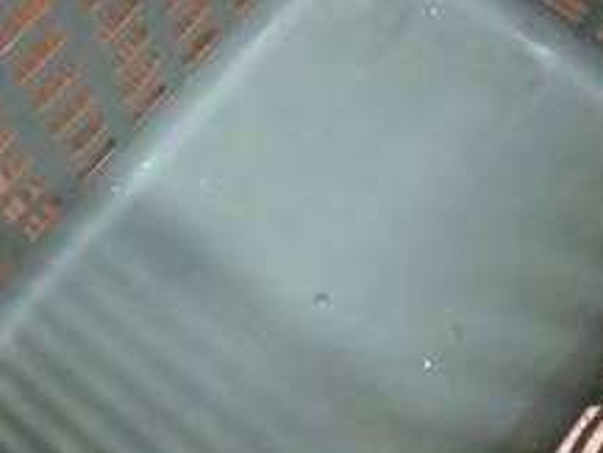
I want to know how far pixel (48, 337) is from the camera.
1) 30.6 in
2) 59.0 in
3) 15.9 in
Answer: 3)
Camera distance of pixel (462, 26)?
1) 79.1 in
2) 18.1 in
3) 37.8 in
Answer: 2)
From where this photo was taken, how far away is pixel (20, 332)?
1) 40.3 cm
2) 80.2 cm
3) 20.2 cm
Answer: 1)
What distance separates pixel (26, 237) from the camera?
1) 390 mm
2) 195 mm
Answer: 1)
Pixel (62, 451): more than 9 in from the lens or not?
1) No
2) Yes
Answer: 2)
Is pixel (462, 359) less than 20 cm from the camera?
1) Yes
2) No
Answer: 2)
